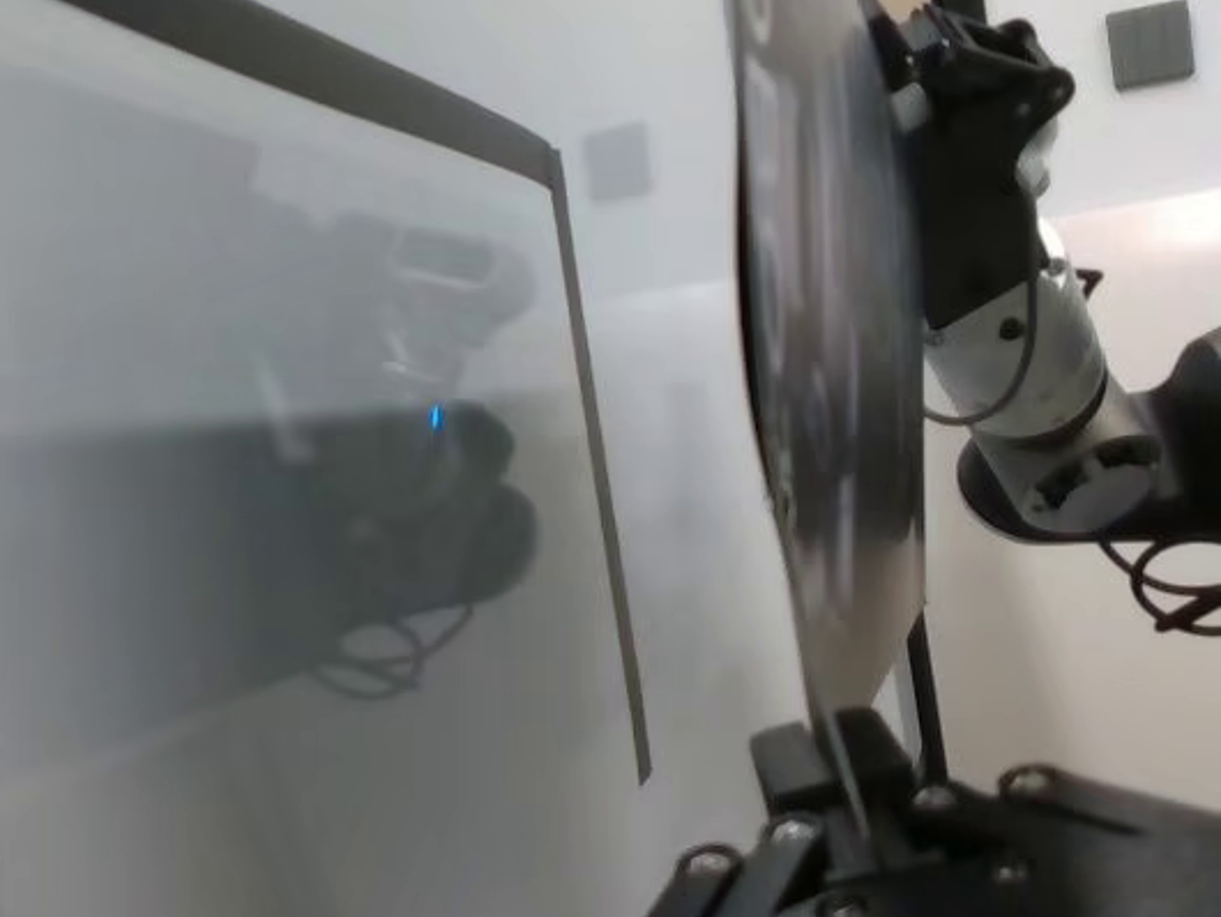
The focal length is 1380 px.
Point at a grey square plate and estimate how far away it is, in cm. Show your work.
Location: (1150, 40)
Endpoints: (1145, 4), (1157, 84)
Size in pixels = sqrt((1157 - 1145)^2 + (84 - 4)^2) = 81 px
Actual size ≈ 9.2 cm
Distance = focal length * actual size / size in pixels = 1380 * 9.2 / 81 = 156.7 cm
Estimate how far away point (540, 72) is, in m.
0.445
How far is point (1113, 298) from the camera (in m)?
1.636
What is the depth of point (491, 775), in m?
0.340
